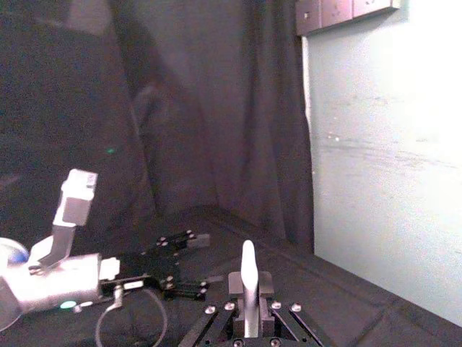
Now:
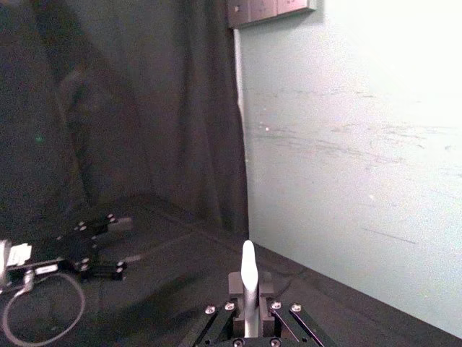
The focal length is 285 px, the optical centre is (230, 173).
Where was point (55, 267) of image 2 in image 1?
[141, 283]
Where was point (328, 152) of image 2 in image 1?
[411, 164]
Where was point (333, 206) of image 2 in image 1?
[416, 224]
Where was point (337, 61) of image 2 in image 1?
[425, 63]
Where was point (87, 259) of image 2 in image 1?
[171, 277]
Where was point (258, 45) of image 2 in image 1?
[328, 51]
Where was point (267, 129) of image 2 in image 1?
[337, 139]
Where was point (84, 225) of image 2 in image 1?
[166, 241]
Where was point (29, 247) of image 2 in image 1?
[118, 261]
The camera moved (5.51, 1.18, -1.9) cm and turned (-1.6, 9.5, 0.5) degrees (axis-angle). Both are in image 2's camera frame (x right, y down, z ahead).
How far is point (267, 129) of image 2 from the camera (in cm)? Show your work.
In image 1: (337, 139)
Lens distortion: small
Without the rotation = (337, 139) rotated by (1.6, -9.5, -0.5) degrees = (286, 132)
Shift in x = 286 - 267 = 19 px
Pixels from centre = 286 - 230 = 56 px
Depth = (focal length · move right - pixels from centre · move ahead) / shift = (285 · 5.51 - 56 · (-1.9)) / 19 = (1570.35 - (-106.4)) / 19 = 1676.75 / 19 = 88.2 cm
